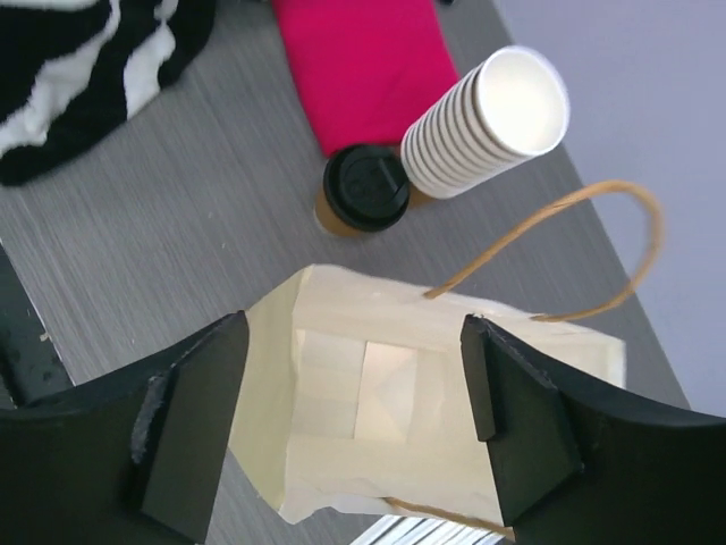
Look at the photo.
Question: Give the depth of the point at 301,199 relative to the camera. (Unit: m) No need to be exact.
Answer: The camera is 0.50m from the point at 301,199.

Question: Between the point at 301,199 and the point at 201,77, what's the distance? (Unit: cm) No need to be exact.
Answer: Around 17cm, point to point.

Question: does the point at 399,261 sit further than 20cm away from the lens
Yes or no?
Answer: Yes.

